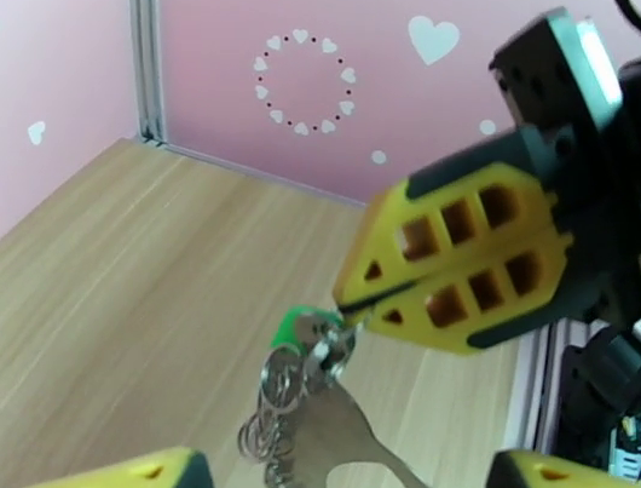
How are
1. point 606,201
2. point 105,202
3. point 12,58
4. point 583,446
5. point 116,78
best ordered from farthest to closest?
point 116,78 → point 105,202 → point 12,58 → point 583,446 → point 606,201

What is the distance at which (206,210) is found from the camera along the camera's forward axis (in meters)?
0.699

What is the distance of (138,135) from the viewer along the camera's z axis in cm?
88.5

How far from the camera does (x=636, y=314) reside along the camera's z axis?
0.472ft

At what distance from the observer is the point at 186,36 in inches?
30.35

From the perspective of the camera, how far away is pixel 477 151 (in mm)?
123

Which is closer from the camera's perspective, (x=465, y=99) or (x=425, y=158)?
(x=465, y=99)

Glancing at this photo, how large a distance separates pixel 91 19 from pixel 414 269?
2.475ft

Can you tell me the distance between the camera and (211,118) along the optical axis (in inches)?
33.39

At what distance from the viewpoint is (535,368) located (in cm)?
53.0

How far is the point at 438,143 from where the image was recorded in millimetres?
715

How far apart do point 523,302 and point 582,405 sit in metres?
0.413

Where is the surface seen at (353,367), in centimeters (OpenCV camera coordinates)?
(3.4, 12.9, 52.1)

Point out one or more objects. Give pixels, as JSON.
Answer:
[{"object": "keyring", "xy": [277, 415]}, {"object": "flat metal tag", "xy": [331, 425]}, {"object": "green key", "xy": [293, 326]}]

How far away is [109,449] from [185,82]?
621 mm

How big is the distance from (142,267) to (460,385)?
0.401 m

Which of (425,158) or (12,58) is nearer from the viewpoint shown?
(12,58)

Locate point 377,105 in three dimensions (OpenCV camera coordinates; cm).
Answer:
(8.3, -19.9, 71.7)
